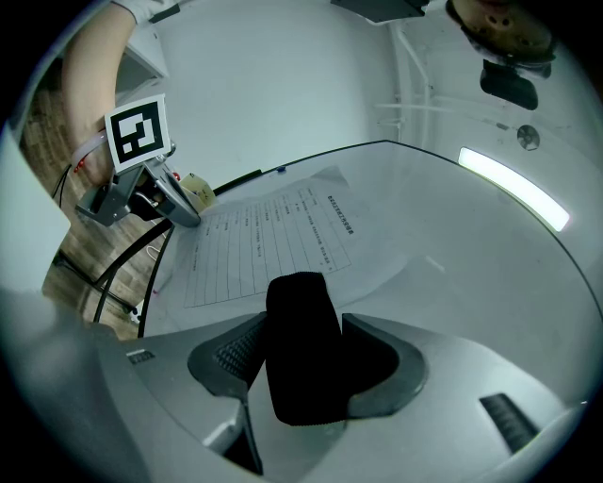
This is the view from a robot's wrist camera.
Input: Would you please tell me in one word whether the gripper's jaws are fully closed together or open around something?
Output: Open
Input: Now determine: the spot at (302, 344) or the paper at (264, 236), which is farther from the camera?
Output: the paper
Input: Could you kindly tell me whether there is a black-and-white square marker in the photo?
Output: Yes, there is a black-and-white square marker near the upper left.
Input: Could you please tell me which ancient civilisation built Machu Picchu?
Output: Machu Picchu was built by the Inca civilisation.
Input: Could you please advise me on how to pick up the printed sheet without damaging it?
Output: Lift it gently by an edge so that it doesn't crease or tear.
